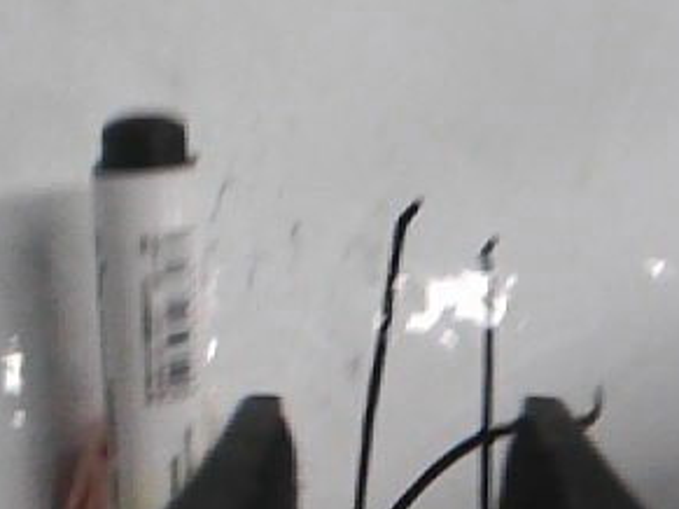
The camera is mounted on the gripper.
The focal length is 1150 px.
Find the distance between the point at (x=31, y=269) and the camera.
Around 19.7 cm
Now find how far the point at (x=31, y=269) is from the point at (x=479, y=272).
Around 9.4 cm
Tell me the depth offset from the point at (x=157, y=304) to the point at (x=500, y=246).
Around 6.9 cm
